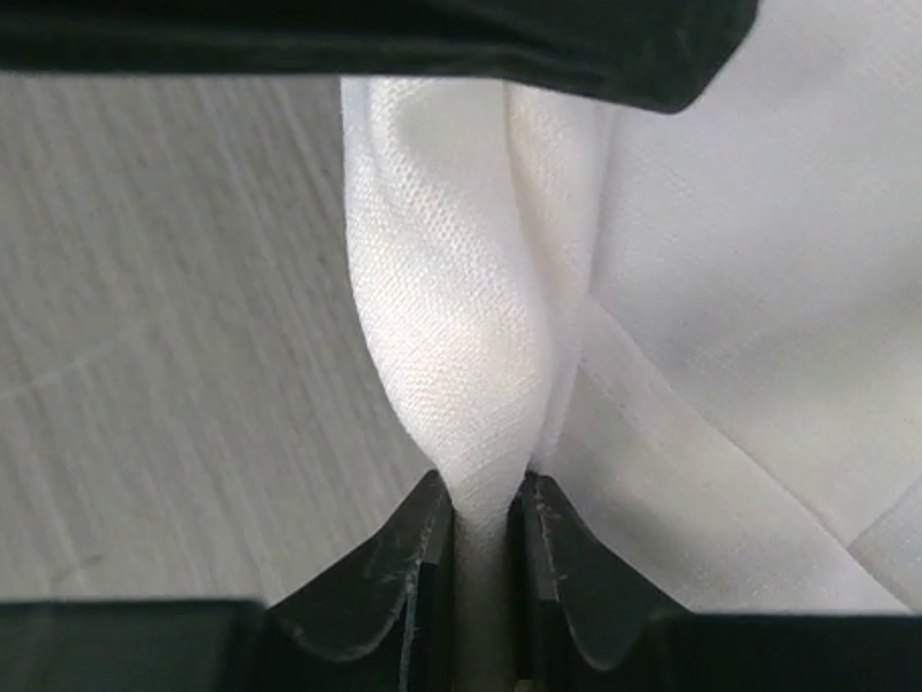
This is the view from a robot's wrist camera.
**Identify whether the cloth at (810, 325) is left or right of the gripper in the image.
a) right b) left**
a

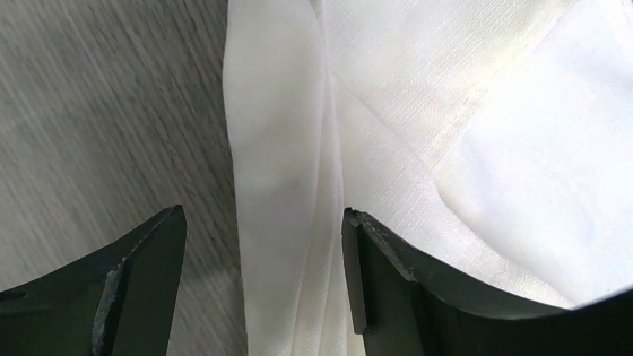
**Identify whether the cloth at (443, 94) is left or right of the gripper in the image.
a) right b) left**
a

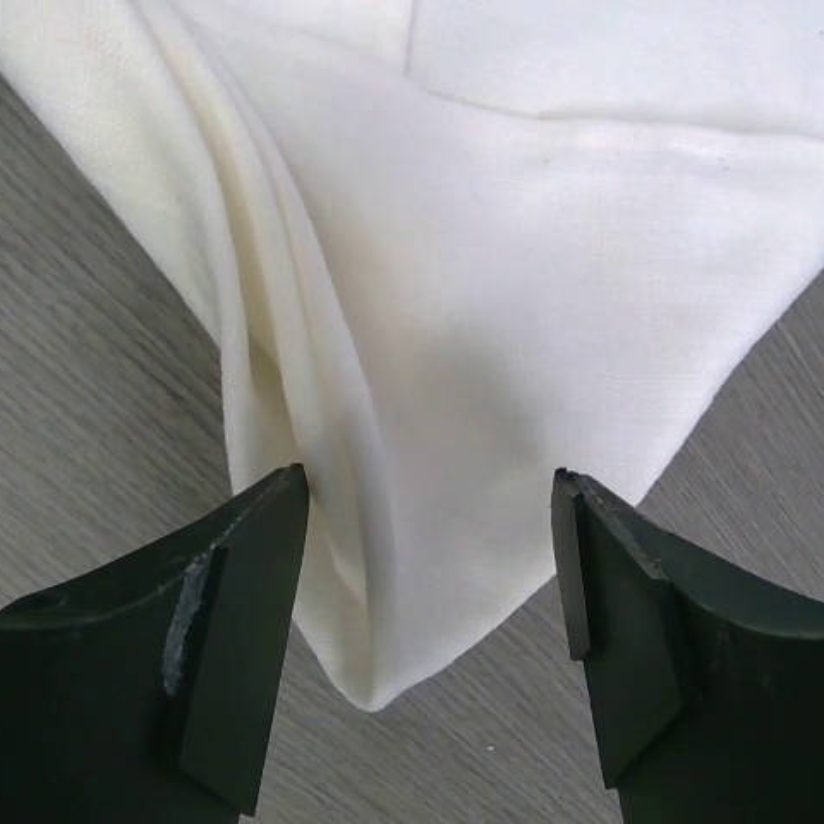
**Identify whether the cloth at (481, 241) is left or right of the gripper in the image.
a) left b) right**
b

